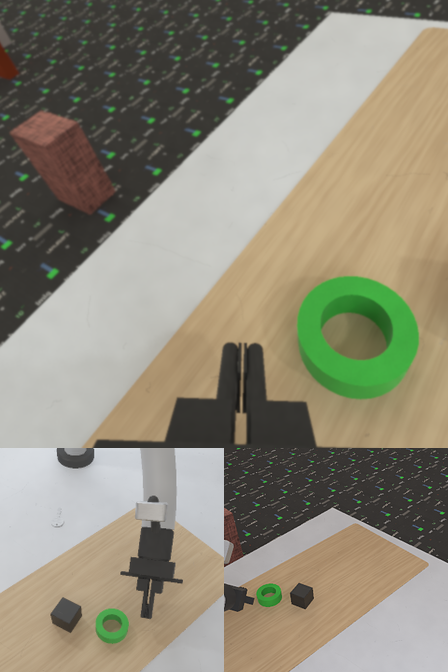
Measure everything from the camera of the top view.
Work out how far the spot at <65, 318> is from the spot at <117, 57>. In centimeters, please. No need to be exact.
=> ~247 centimeters
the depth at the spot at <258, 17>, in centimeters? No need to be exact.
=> Around 241 centimeters.
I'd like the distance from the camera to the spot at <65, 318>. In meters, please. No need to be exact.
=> About 0.22 meters.
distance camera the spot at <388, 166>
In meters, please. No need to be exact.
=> Estimated at 0.26 meters.
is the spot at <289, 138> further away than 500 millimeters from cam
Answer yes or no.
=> no
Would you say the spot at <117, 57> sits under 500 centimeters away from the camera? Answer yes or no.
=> yes
